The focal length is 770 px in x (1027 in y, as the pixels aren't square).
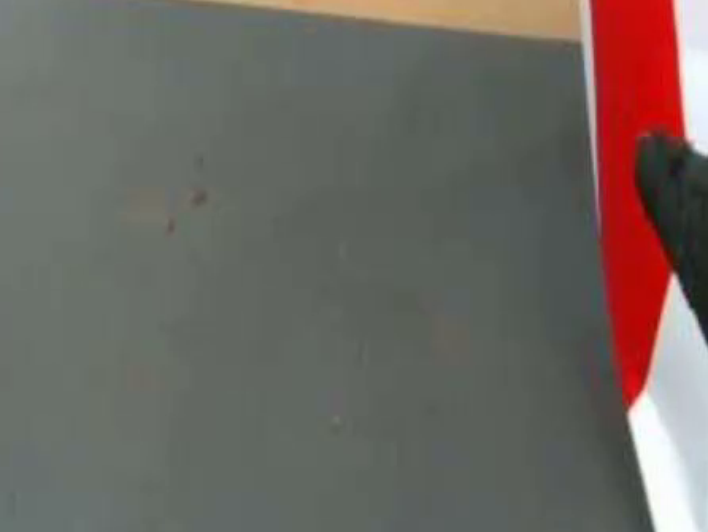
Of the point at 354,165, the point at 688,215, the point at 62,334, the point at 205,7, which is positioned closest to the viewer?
the point at 688,215

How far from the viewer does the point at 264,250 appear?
0.353 meters

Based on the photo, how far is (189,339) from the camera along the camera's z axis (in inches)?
12.18

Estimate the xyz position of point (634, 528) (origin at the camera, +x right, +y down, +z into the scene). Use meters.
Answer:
(0.085, 0.059, 0.261)

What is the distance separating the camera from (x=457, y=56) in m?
0.516

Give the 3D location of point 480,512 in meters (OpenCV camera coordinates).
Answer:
(0.039, 0.058, 0.262)

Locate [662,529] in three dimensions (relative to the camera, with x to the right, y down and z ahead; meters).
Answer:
(0.087, 0.055, 0.243)

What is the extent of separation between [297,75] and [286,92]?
2.4 cm

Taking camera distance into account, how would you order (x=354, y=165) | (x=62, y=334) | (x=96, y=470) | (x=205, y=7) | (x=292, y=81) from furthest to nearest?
(x=205, y=7), (x=292, y=81), (x=354, y=165), (x=62, y=334), (x=96, y=470)

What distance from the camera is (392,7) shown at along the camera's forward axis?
584mm

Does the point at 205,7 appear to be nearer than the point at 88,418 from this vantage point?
No

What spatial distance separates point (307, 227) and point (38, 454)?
14.9 centimetres

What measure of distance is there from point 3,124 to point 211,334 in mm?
205

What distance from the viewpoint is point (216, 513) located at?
9.97 inches

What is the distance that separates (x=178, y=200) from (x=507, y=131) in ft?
0.608

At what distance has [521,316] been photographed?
0.328 meters

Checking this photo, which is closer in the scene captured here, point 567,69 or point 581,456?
point 581,456

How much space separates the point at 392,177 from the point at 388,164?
0.040 feet

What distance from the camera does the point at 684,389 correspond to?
232mm

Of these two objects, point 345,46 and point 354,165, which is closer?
point 354,165

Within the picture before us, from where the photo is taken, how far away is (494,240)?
0.366 meters

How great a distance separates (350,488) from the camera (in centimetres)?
26.4

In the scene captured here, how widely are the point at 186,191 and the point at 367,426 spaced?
6.01 inches
